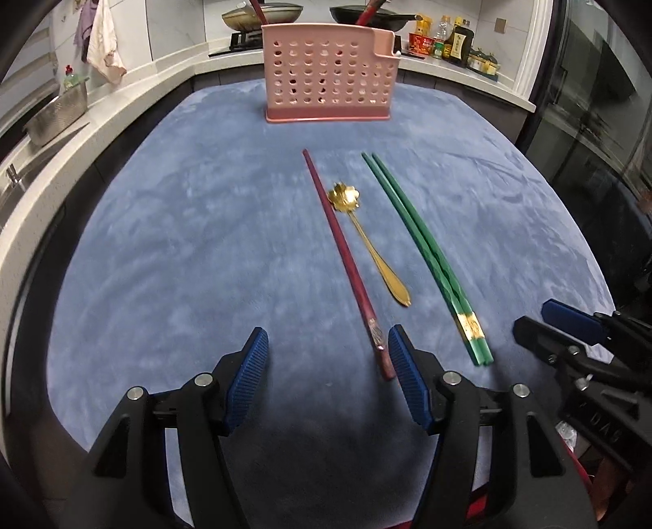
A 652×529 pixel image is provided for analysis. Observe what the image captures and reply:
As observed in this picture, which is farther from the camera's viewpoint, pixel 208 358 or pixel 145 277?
pixel 145 277

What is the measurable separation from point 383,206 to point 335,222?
2.01 inches

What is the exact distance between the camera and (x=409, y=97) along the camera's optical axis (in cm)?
41.7

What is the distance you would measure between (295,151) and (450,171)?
18.7 cm

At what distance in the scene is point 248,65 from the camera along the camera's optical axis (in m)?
0.551

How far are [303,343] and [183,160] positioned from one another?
10.35 inches

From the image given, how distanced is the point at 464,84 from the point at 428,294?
90.2 cm

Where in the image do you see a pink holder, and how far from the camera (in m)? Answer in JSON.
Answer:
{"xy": [330, 73], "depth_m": 0.252}

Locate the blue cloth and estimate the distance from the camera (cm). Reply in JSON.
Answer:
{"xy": [162, 243], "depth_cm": 18.4}

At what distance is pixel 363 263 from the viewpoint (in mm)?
182

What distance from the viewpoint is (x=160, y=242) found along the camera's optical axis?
18.5cm

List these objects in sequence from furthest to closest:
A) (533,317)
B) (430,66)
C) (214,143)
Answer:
(430,66) > (214,143) > (533,317)

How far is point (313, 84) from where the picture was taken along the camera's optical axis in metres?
0.263

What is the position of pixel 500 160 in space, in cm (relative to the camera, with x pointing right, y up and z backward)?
(27.9, 16.7, -30.6)

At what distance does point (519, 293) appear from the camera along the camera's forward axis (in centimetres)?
17.2

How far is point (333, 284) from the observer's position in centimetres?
17.1

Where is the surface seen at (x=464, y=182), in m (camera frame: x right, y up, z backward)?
(0.162, 0.096, -0.252)

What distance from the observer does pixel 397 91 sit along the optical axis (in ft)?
1.420

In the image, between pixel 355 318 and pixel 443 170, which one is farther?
pixel 443 170
